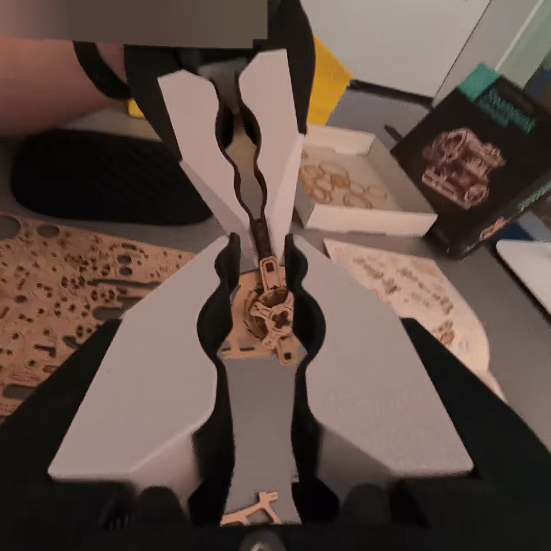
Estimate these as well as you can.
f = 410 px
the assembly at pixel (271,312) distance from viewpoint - 165 millimeters
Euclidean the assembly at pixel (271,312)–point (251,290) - 16 millimeters
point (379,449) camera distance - 67 millimeters
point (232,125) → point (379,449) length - 220 millimeters
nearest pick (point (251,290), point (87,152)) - point (251,290)
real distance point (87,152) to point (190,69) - 243 millimeters
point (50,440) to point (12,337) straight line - 240 millimeters
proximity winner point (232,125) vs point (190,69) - point (190,69)
